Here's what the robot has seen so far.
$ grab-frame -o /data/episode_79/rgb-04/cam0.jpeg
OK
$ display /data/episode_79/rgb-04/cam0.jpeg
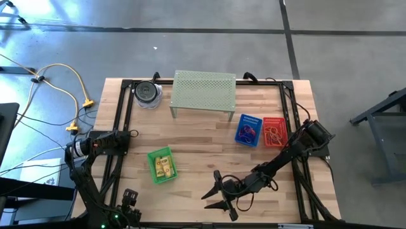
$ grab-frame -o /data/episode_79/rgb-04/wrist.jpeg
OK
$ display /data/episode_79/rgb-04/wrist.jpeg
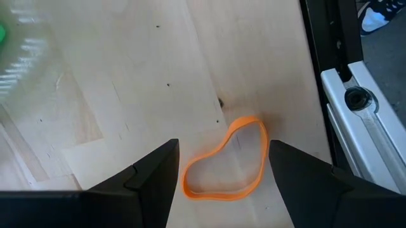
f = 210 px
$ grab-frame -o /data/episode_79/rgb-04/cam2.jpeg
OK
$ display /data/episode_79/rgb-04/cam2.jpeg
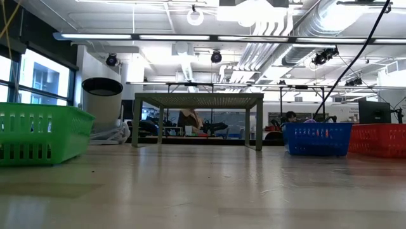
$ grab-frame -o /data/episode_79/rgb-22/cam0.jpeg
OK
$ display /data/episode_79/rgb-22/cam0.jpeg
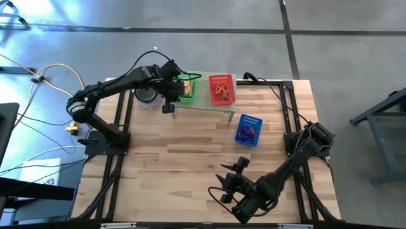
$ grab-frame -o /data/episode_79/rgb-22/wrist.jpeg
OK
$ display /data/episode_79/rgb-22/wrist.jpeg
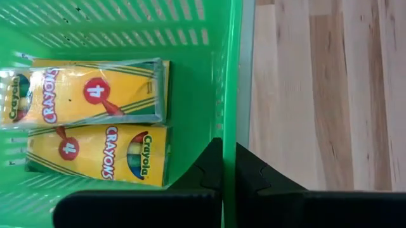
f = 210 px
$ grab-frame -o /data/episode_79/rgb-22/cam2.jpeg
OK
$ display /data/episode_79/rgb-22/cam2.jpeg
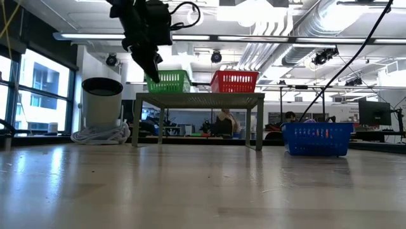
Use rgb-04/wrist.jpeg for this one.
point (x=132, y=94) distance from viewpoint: 12 cm
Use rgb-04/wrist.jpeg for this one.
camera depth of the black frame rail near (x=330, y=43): 9 cm
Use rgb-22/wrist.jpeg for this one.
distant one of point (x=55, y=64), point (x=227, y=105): point (x=55, y=64)
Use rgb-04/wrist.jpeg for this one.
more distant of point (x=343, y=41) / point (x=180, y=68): point (x=180, y=68)
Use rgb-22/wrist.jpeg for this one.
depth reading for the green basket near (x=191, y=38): 19 cm
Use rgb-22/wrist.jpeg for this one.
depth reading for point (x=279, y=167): 26 cm
